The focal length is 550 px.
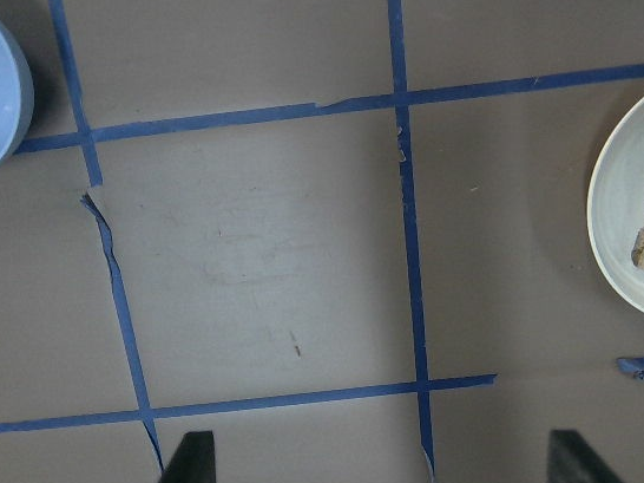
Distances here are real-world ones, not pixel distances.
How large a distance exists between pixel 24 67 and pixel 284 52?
0.180m

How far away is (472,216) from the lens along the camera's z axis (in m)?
0.429

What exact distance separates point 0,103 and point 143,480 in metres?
0.336

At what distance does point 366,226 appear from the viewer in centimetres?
43.3

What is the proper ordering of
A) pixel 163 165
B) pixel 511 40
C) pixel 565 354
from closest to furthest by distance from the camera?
pixel 511 40 → pixel 163 165 → pixel 565 354

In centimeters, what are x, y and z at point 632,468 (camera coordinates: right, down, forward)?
(27.9, 20.3, 48.1)

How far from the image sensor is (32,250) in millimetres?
443

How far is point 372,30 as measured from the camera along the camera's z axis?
1.304ft

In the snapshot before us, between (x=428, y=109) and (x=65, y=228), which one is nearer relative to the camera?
(x=428, y=109)

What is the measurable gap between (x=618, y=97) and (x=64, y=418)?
52.2cm

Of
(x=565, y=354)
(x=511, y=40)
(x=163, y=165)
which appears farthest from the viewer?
(x=565, y=354)

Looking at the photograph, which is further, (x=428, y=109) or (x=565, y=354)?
(x=565, y=354)

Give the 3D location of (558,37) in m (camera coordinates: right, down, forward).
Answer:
(0.172, -0.149, 0.396)

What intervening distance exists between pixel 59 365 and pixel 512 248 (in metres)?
0.389

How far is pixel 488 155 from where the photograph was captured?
0.417m

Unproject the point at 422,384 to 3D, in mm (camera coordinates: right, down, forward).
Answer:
(86, 122, 465)

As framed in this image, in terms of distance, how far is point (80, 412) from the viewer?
0.477m

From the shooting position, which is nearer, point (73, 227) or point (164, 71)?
point (164, 71)

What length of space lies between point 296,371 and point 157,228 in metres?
0.165

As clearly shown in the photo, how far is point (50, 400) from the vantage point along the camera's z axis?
47.5 centimetres

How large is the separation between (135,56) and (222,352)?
0.792ft

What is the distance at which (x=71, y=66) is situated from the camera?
40.8 centimetres

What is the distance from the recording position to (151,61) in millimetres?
406
